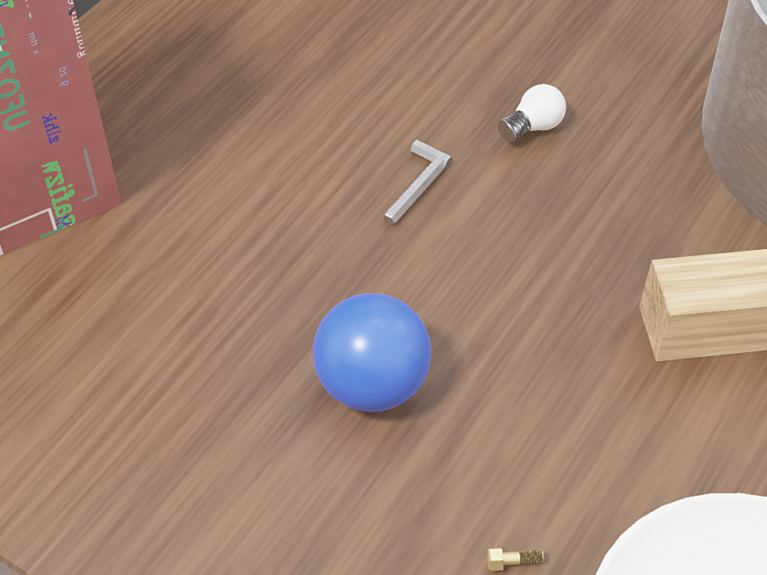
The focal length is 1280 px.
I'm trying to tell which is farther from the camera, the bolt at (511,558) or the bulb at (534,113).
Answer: The bulb.
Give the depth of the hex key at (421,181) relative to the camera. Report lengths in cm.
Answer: 71.0 cm.
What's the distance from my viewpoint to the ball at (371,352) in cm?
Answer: 58.5 cm.
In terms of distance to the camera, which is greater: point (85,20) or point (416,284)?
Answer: Point (85,20).
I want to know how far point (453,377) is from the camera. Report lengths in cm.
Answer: 63.9 cm.
